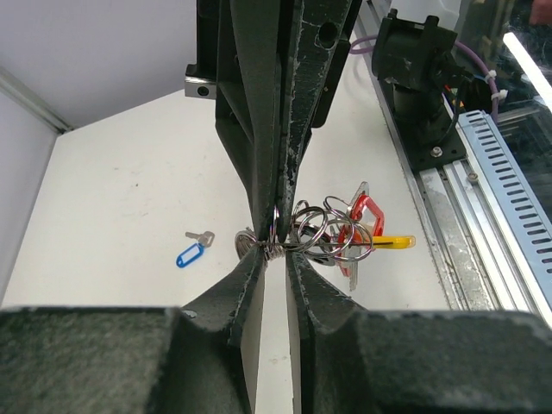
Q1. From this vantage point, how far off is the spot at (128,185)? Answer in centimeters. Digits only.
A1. 62.2

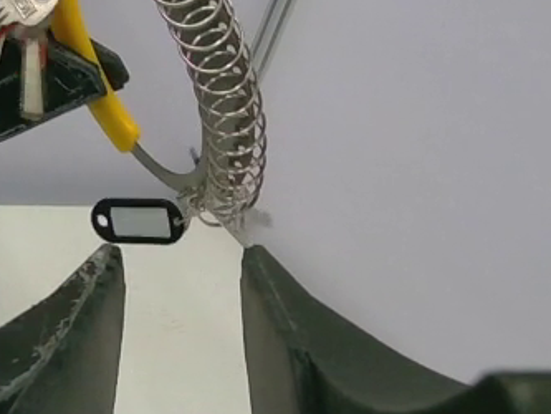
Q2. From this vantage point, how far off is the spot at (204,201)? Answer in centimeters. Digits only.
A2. 24.9

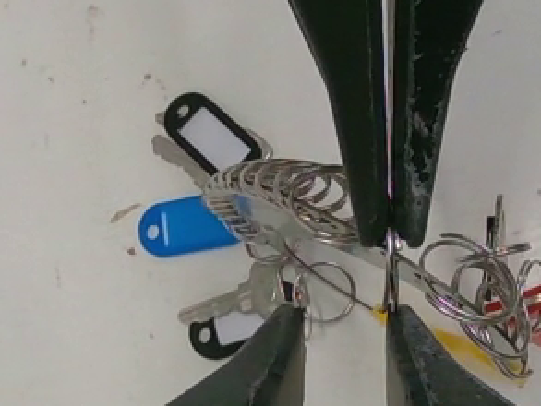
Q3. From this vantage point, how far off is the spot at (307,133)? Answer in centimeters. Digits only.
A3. 28.1

